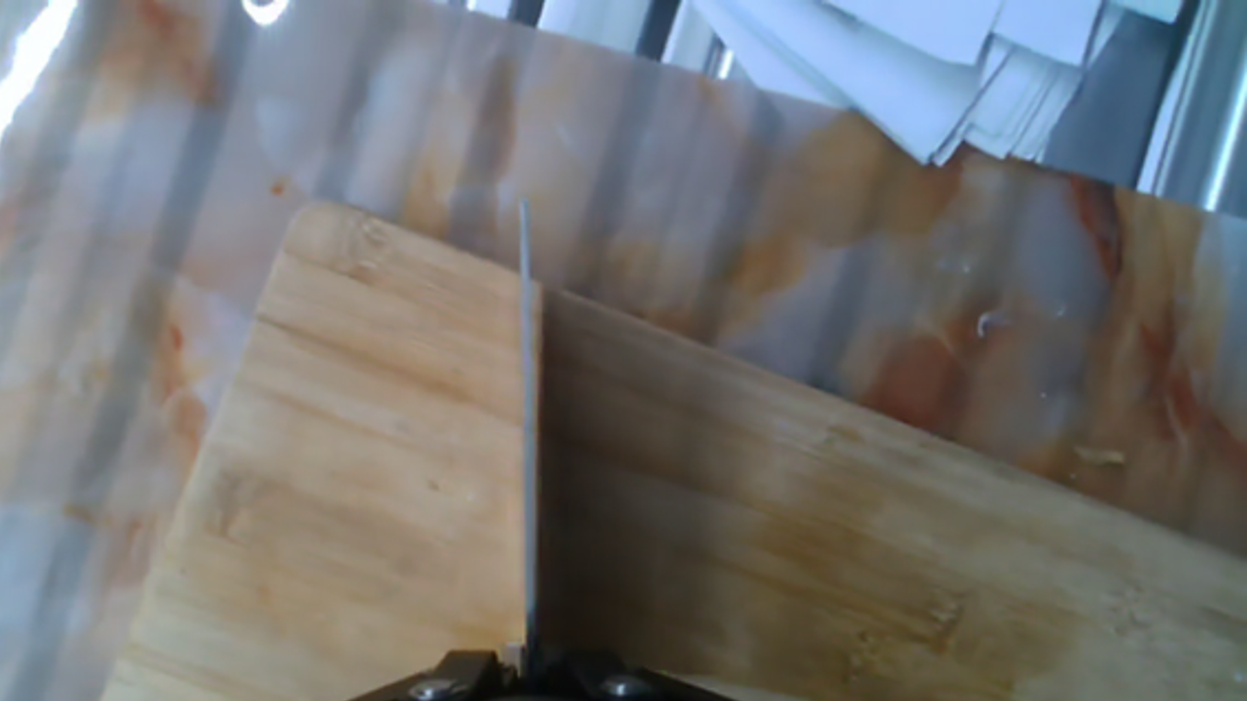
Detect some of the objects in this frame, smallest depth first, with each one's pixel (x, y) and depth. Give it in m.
- white paper: [919, 100], 0.299 m
- white paper: [767, 69], 0.302 m

